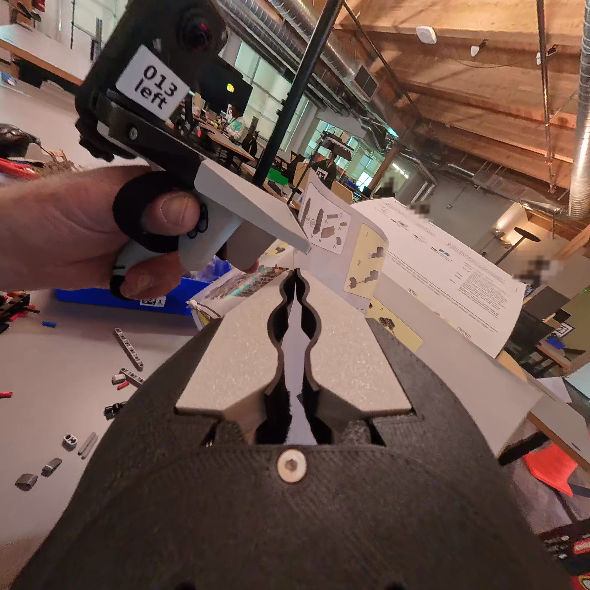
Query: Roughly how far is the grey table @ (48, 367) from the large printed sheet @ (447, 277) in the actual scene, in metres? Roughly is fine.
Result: It's about 0.56m.
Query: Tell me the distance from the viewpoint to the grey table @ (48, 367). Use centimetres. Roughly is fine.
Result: 33cm.
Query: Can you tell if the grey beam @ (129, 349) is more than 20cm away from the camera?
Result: yes
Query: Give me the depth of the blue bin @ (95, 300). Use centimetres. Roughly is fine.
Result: Somewhere near 43cm.
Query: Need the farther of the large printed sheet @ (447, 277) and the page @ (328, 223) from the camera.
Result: The large printed sheet is more distant.
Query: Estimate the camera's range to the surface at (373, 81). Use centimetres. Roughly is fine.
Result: About 480cm from the camera.
